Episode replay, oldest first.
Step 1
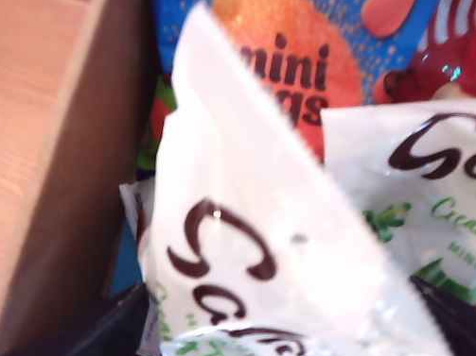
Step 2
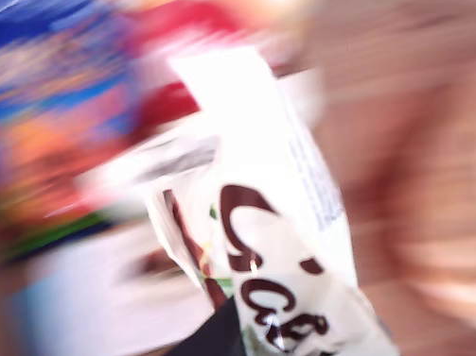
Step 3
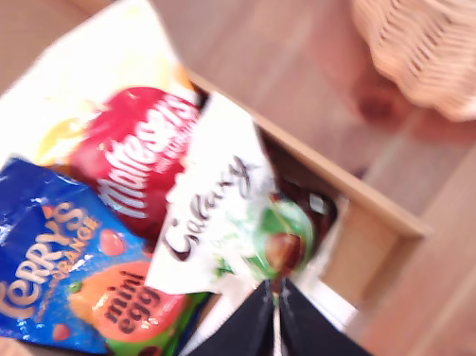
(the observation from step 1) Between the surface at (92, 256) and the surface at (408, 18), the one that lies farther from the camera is the surface at (92, 256).
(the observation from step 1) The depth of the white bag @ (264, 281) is ten centimetres.
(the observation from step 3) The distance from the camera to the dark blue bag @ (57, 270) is twenty-seven centimetres.
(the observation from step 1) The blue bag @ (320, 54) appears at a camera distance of fifteen centimetres.
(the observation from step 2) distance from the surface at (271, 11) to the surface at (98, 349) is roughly twenty-eight centimetres
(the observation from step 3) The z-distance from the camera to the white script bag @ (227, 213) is twenty-five centimetres.
